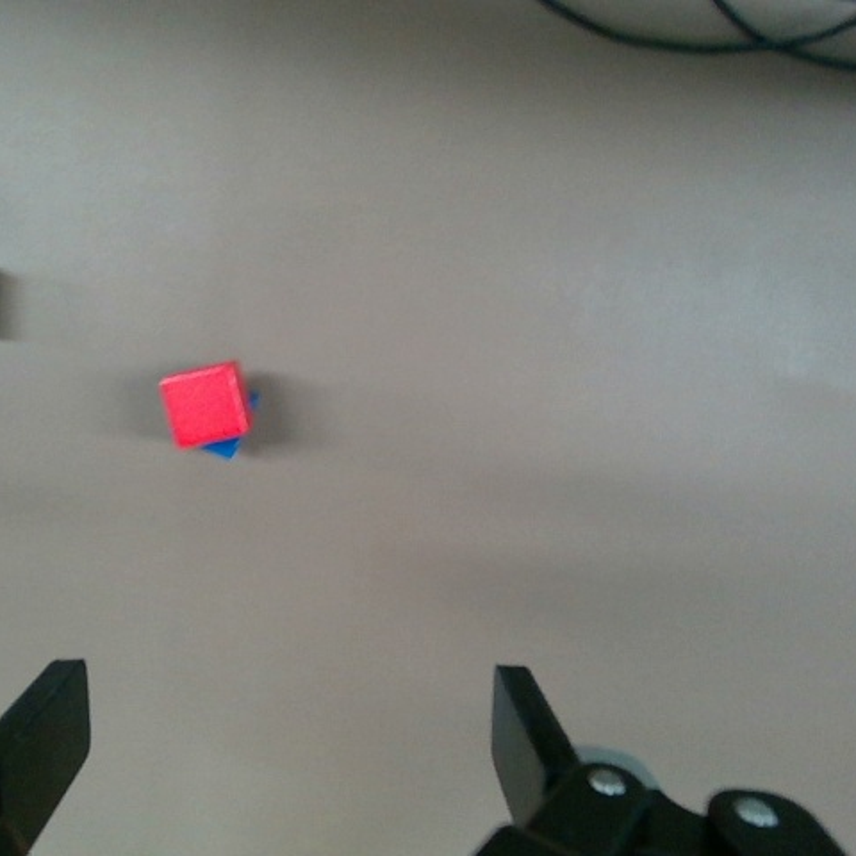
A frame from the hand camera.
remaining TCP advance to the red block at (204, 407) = 32.2 centimetres.
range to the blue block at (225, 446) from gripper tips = 36.6 centimetres.
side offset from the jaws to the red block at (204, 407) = Left: 8.2 centimetres.
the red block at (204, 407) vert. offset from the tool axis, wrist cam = Up: 3.9 centimetres.
